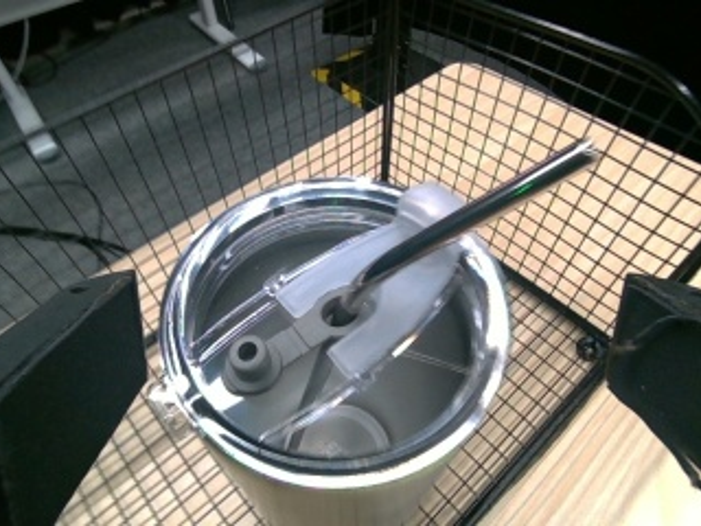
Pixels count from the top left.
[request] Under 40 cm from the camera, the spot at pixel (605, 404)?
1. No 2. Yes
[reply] 2.
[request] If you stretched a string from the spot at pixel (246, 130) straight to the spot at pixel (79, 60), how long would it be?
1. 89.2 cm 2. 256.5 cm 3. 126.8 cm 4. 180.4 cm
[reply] 1.
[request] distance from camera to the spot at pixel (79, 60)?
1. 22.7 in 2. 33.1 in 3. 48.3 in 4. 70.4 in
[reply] 4.
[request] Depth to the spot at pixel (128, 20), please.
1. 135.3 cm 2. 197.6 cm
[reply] 2.
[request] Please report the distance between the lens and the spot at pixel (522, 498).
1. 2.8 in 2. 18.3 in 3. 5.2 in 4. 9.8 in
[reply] 4.
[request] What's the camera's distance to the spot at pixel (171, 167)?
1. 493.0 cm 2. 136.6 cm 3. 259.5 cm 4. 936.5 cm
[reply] 2.
